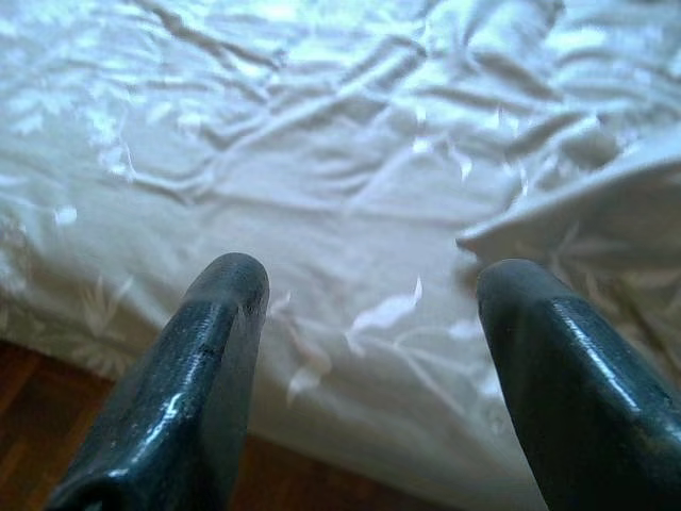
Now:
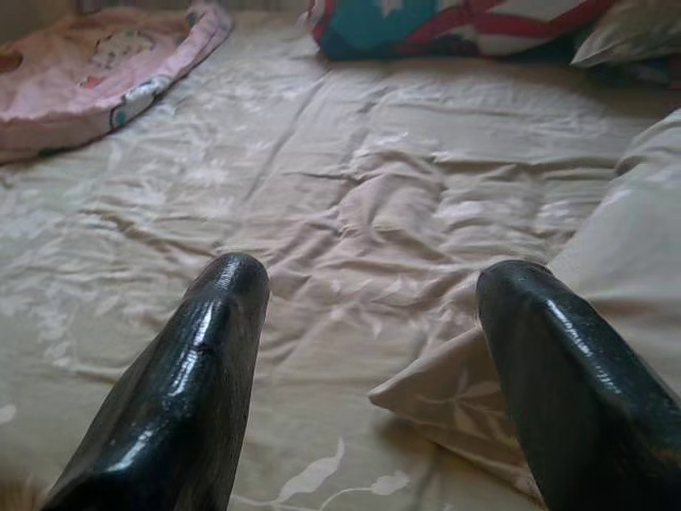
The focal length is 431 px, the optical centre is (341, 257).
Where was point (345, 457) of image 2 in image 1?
[423, 298]
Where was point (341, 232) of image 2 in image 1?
[428, 52]
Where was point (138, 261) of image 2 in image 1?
[190, 65]
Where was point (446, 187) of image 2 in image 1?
[563, 5]
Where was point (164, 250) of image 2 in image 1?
[219, 55]
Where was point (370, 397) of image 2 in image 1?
[456, 242]
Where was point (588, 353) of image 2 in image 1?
on the gripper
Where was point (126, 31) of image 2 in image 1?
out of view
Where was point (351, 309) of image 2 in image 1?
[437, 144]
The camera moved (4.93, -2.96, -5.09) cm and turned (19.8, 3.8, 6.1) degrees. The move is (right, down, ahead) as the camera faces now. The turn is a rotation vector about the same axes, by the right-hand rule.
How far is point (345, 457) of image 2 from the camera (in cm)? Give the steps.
Same point in image 1: (423, 298)
Lens distortion: small
Corrected for the turn = (423, 298) rotated by (-19.8, -3.8, -6.1) degrees = (413, 450)
Shift in x = 413 − 345 = 68 px
Pixels from centre = 413 − 341 = 72 px
Depth = (focal length × move right − pixels from centre × move ahead) / shift = (431 × 4.93 − 72 × (-5.09)) / 68 = (2124.83 − (-366.48)) / 68 = 2491.31 / 68 = 36.6 cm
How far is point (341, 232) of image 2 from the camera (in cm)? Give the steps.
Same point in image 1: (428, 52)
Lens distortion: small
Corrected for the turn = (428, 52) rotated by (-19.8, -3.8, -6.1) degrees = (379, 210)
Shift in x = 379 − 341 = 38 px
Pixels from centre = 379 − 341 = 38 px
Depth = (focal length × move right − pixels from centre × move ahead) / shift = (431 × 4.93 − 38 × (-5.09)) / 38 = (2124.83 − (-193.42)) / 38 = 2318.25 / 38 = 61.0 cm
